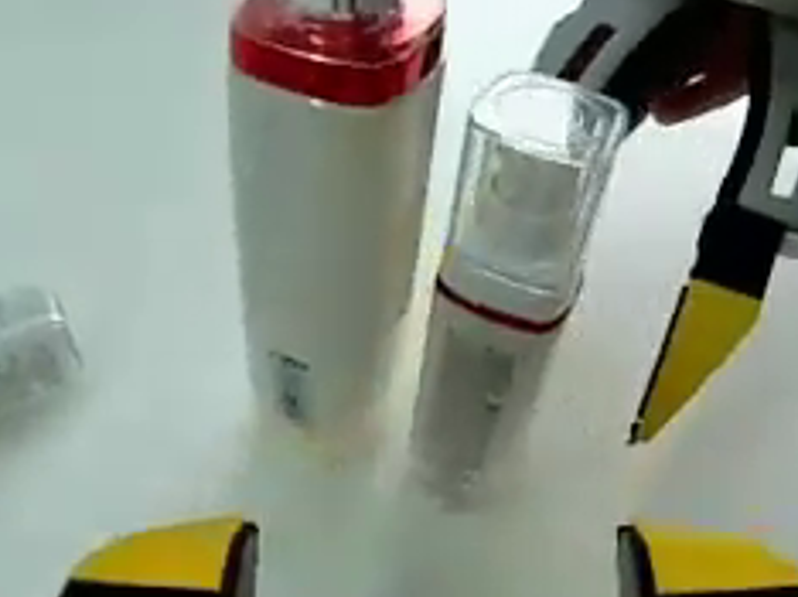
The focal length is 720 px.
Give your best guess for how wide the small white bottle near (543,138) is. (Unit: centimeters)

2.7 centimetres wide.

